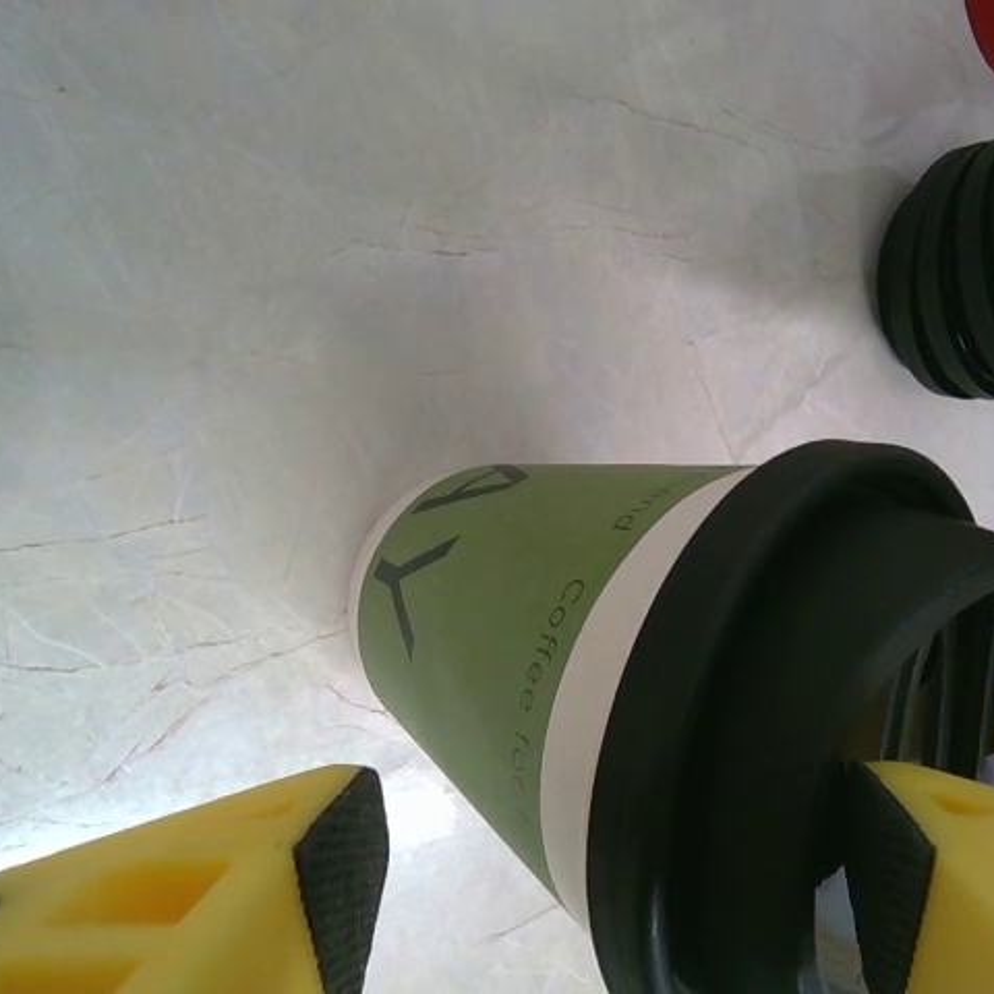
To put the black plastic lid dead centre, is aiming the camera a bit more to the left the correct fix? no
Is the strip of image to the left of the black plastic lid narrower than the strip to its right? no
